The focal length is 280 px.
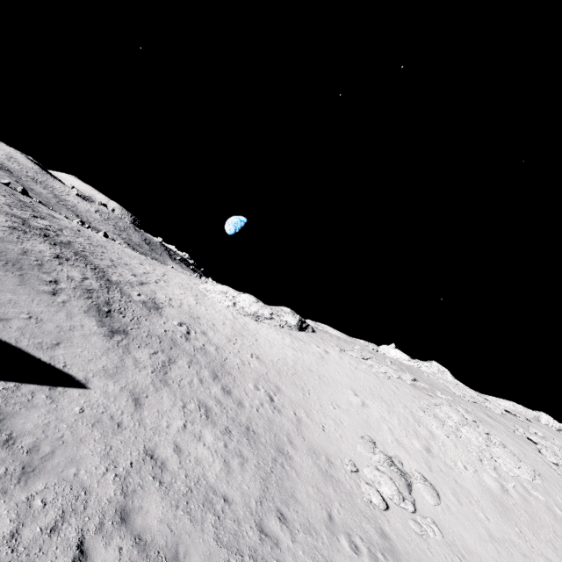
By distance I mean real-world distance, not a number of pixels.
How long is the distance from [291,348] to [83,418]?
20.1 metres

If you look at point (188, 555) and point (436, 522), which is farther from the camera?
point (436, 522)

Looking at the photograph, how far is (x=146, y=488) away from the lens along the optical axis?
7.70m

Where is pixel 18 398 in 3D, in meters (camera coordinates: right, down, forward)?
(-7.47, 3.34, 8.01)

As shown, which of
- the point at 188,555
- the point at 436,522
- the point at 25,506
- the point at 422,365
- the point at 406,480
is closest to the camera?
the point at 25,506

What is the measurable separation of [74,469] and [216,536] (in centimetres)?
406

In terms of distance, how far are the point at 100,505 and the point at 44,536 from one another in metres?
1.22

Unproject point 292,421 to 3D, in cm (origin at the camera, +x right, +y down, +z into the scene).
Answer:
(65, 769, 1534)

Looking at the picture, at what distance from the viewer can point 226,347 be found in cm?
2095

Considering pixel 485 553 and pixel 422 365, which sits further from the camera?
pixel 422 365

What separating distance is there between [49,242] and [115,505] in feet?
71.5

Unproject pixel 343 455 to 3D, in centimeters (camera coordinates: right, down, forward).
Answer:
(326, 905, 1459)

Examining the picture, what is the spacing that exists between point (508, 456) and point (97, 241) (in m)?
46.7

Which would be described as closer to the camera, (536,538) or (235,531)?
(235,531)

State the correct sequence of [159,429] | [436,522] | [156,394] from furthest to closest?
[436,522] > [156,394] > [159,429]

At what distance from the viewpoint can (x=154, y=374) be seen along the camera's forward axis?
13.0 meters

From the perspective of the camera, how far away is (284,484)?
423 inches

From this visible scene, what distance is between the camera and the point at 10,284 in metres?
12.9

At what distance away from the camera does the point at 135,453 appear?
8562mm

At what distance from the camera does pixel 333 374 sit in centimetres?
2458

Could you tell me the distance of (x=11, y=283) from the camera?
13.0 meters

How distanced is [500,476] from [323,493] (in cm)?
1506

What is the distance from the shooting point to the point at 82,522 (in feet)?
20.0
